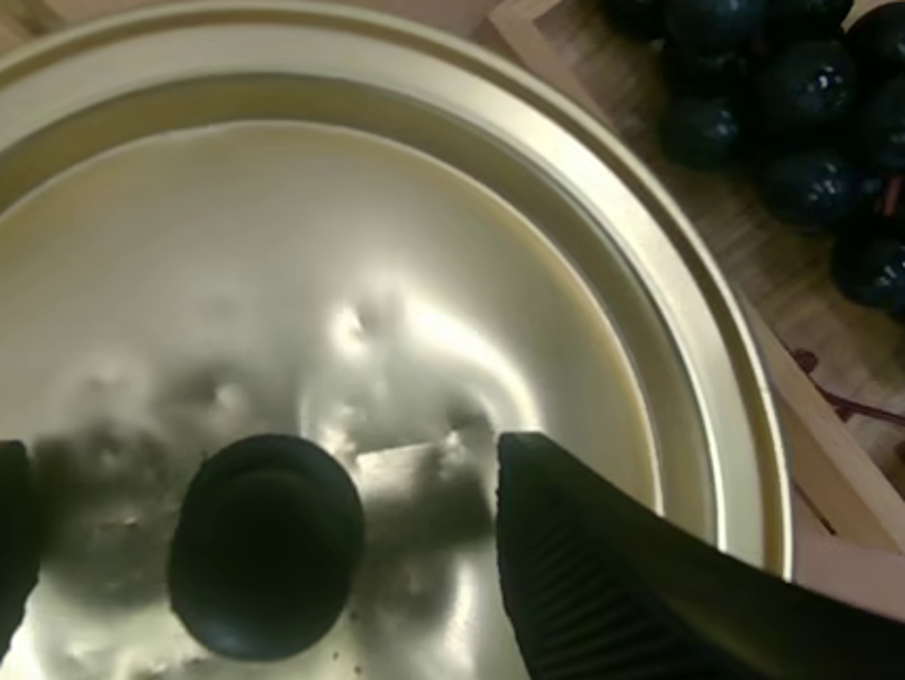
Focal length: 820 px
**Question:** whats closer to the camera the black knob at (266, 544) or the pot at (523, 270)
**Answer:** The black knob

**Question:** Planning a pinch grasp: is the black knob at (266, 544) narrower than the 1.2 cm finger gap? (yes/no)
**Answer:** No

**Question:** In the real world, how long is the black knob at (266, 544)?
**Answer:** 3.3 cm

